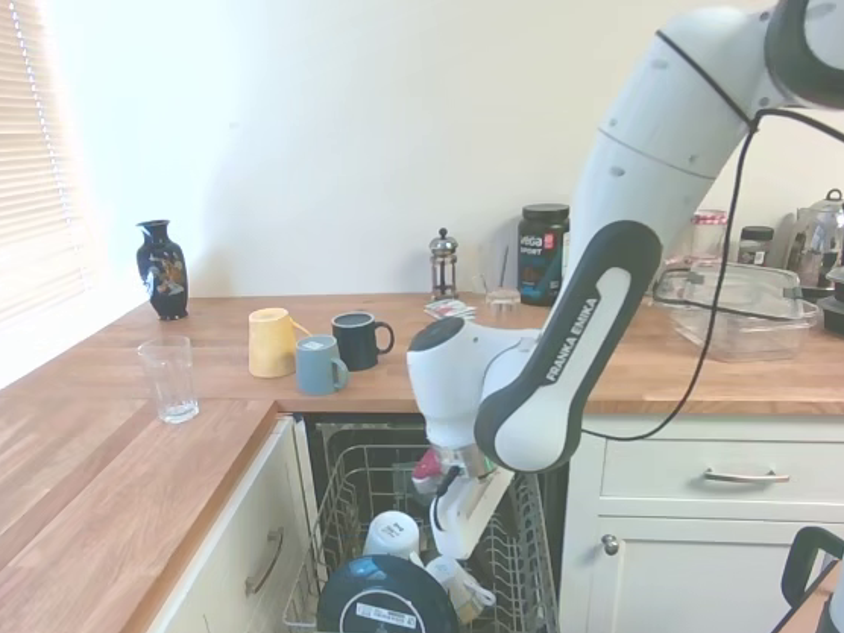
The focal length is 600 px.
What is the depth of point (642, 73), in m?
0.483
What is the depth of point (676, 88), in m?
0.464
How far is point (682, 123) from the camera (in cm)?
47.0
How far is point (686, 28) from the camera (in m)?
0.459
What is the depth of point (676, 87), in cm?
46.4
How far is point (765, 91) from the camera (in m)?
0.460
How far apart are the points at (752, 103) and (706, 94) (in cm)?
4.1
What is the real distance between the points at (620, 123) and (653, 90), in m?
0.033
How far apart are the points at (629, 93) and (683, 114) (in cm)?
4.9
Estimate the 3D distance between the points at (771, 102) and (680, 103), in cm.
6.7
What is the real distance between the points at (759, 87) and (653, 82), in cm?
7.7
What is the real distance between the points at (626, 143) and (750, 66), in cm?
9.7
